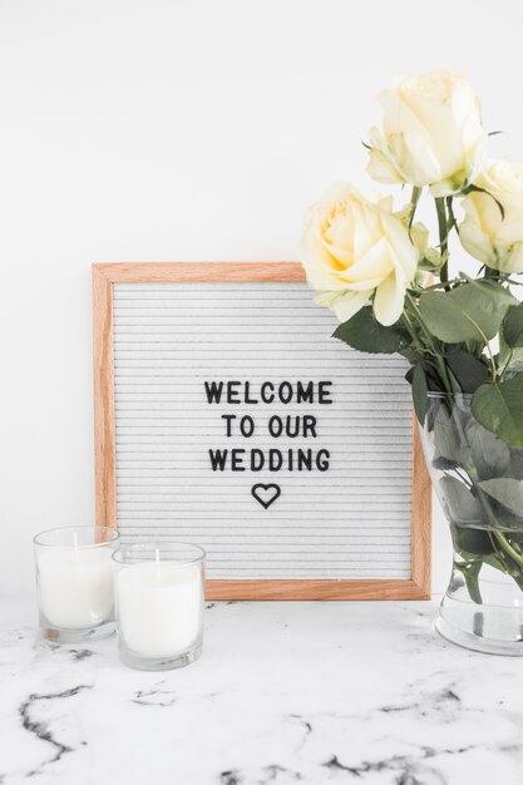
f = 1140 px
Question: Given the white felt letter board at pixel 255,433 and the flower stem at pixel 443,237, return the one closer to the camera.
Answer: The flower stem.

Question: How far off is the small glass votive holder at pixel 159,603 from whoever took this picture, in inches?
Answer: 30.2 in.

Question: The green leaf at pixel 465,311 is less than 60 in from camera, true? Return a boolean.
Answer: True

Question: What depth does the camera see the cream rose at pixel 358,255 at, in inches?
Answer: 28.4 in.

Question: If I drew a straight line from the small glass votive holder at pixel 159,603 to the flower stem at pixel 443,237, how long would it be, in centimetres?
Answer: 31.1 cm.

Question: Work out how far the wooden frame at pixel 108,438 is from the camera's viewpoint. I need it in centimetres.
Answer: 88.0 cm.

